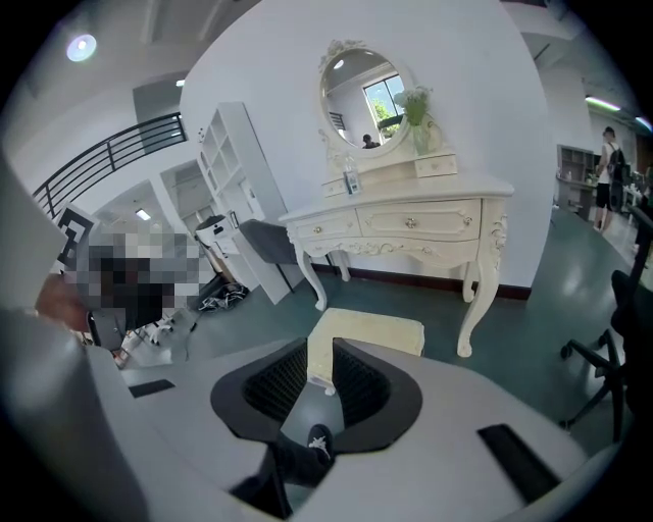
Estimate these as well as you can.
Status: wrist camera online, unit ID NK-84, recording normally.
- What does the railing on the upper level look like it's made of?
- Dark metal
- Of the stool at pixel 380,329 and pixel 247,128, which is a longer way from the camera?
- pixel 247,128
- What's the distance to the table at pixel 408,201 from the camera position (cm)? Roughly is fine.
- about 40 centimeters
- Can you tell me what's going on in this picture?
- A wide-angle view of a bright indoor space shows an ornate white dressing table with a mirror and a cream stool against a pale wall, with a gripper in the foreground, a pixelated area on the left and a person standing in the background on the right.
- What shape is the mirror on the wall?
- The mirror is round, in a decorative frame.
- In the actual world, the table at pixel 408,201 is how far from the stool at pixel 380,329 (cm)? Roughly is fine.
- about 40 centimeters
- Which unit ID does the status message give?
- NK-84
